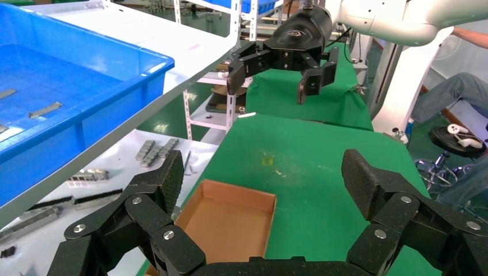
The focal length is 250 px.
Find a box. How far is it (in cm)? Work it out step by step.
Pixel: (224, 219)
Edge pixels: (180, 215), (268, 234)
Apparent size = √((268 − 180)² + (234 − 215)²) = 90 px
Physical size ≈ 19.4 cm
Depth = focal length × physical size / apparent size = 250 × 19.4 / 90 = 53.9 cm
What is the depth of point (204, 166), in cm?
89.9
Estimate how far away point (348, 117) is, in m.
1.388
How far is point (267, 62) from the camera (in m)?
0.345
